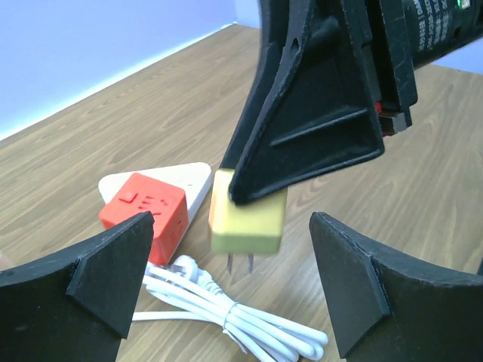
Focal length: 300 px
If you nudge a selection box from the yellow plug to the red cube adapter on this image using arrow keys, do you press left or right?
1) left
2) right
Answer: 1)
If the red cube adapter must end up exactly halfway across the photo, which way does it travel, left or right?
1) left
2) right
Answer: 2)
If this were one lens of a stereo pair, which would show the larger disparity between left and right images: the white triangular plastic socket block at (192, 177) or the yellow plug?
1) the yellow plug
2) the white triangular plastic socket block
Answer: 1)
